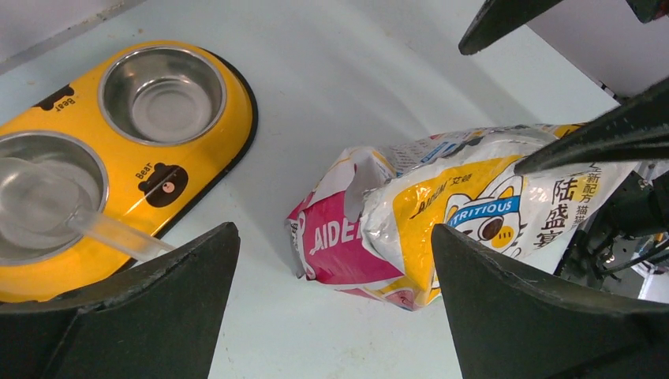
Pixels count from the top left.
how far forward along the gripper's axis is the translucent scoop near [45, 201] relative to the finger tips Along where the gripper points, the separation between its tips and the translucent scoop near [45, 201] is 13.8 cm.
how far forward along the gripper's axis is the pet food bag near [394, 189] relative to the finger tips Along where the gripper points, the separation between its tips and the pet food bag near [394, 189] is 4.5 cm.
how far forward along the gripper's axis is the yellow double-bowl feeder near [143, 130] relative to the finger tips Along where the gripper points, the separation between its tips and the yellow double-bowl feeder near [143, 130] is 24.1 cm.
Need the left-right offset of the translucent scoop near [45, 201] wrt the fingertips. Laterally, the translucent scoop near [45, 201] lies away from the gripper tips by 30.9 cm left.
